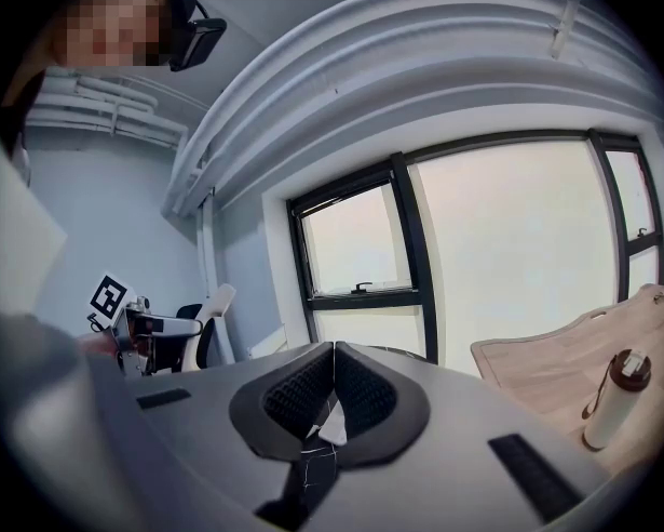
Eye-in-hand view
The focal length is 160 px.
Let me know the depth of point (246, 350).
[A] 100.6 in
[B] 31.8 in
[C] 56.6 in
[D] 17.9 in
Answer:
C
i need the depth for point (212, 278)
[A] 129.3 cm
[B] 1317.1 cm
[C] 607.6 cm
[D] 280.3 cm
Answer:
A
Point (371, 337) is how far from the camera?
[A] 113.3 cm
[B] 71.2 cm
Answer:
A
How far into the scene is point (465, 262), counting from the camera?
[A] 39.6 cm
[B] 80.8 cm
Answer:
B
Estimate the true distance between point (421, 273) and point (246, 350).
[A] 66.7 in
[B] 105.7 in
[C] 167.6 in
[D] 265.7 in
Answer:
A
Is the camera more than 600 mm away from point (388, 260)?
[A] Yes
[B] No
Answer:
A
